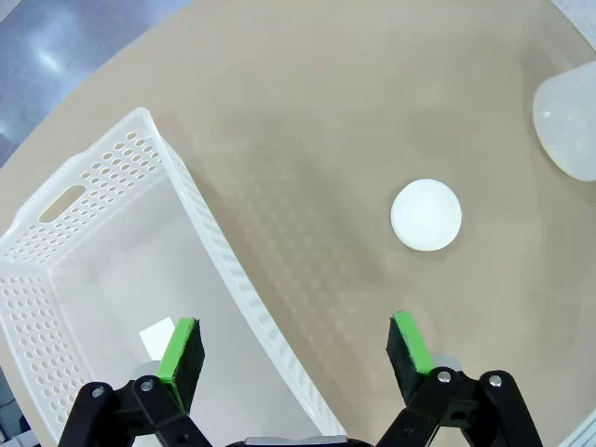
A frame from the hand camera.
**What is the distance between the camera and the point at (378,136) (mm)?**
257 millimetres.

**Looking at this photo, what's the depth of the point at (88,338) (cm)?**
26.0 centimetres.

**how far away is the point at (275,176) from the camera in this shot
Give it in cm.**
26.1 centimetres.

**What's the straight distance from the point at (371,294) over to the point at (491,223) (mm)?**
113 millimetres.

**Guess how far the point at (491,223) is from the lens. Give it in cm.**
23.9 centimetres.

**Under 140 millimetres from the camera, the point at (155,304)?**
No.

